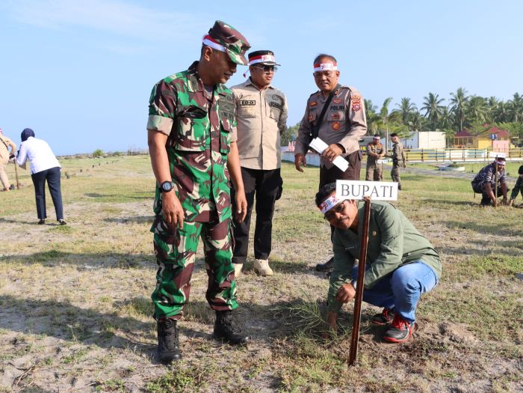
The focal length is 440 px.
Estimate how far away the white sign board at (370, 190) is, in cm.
248.8
